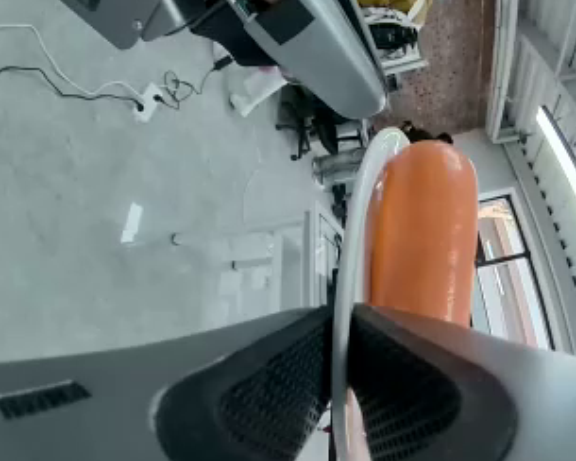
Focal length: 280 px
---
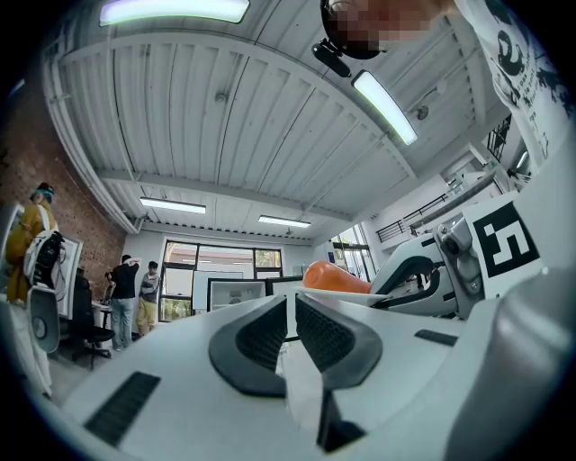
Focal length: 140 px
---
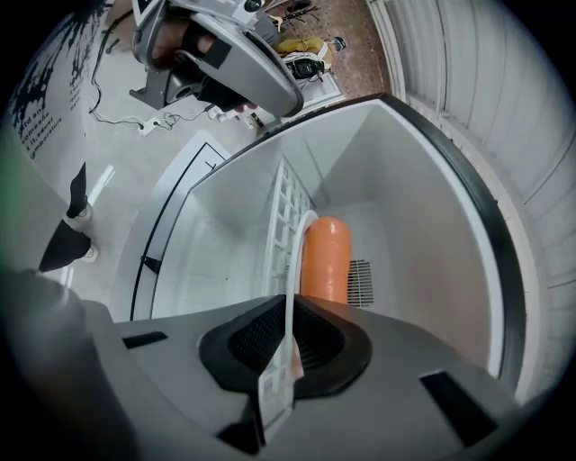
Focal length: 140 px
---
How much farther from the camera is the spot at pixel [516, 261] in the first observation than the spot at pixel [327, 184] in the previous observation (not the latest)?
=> 2.3 feet.
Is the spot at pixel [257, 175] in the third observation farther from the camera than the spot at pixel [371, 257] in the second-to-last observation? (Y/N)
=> N.
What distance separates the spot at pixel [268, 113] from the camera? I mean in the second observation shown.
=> Approximately 4.1 feet.
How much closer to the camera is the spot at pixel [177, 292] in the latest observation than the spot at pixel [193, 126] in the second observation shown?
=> 3.2 feet.
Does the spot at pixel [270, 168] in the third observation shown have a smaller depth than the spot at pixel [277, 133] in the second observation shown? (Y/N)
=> Y.
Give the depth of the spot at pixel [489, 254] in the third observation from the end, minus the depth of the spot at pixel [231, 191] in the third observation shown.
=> 10.3 feet.
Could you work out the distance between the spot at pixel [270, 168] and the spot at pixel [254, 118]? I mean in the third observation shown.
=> Approximately 8.6 feet.
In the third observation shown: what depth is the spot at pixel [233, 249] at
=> Approximately 1.2 feet.
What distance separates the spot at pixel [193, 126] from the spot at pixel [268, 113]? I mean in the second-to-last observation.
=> Approximately 2.9 feet.
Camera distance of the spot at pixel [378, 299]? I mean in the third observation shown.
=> Approximately 0.6 feet.
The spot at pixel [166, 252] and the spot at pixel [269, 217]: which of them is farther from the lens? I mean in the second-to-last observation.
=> The spot at pixel [166, 252].
